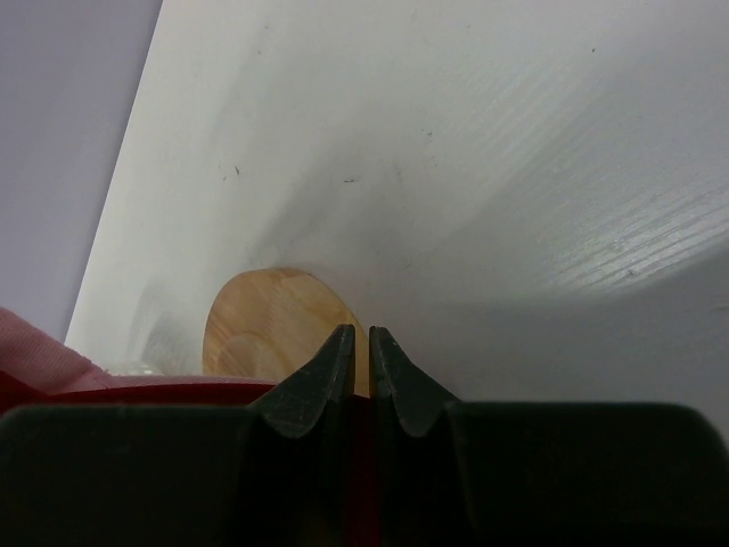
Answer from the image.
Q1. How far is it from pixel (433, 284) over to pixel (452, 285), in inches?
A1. 0.3 in

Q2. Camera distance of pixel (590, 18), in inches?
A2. 4.7 in

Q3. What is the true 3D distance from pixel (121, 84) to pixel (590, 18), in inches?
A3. 15.8 in

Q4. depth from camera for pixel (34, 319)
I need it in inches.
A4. 27.8 in

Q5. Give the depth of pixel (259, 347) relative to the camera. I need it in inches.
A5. 8.6 in

